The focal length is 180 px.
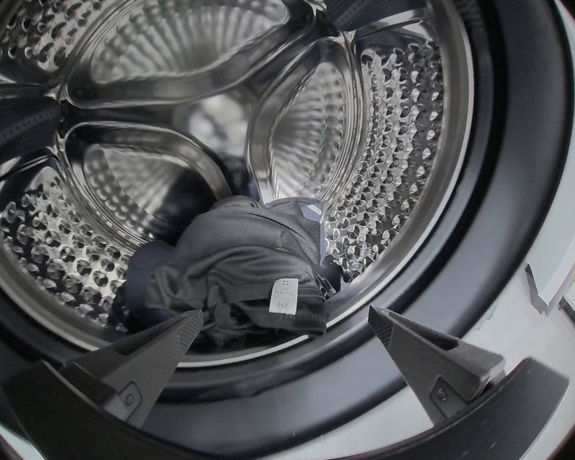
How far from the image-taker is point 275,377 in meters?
0.111

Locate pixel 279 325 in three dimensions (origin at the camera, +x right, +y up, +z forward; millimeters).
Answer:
(-6, -73, 126)

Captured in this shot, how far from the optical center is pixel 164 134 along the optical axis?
0.587 ft

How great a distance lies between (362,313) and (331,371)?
0.170 ft

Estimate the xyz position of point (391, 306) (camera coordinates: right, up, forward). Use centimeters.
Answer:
(8.4, -6.3, 12.6)

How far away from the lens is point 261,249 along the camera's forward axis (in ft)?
0.489

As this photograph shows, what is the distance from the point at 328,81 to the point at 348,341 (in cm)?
35.2

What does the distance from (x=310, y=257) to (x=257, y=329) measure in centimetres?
9.2

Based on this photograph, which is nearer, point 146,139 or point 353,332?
point 353,332

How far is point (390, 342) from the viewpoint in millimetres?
71

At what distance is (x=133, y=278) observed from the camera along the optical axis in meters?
0.152

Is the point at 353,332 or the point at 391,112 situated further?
the point at 391,112

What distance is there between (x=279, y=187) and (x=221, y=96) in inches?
6.17

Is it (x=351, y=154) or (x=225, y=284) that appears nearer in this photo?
(x=225, y=284)

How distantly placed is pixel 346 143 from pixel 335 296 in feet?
0.890

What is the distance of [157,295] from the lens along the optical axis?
0.452ft

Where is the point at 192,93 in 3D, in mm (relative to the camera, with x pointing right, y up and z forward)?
(-116, 166, 164)

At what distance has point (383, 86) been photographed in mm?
197

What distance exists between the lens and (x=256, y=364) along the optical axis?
0.376 ft

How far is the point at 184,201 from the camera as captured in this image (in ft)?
0.801

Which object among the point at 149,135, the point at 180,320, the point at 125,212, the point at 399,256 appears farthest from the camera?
the point at 125,212

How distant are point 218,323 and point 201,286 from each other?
0.034 metres

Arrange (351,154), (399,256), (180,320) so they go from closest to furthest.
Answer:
(180,320), (399,256), (351,154)
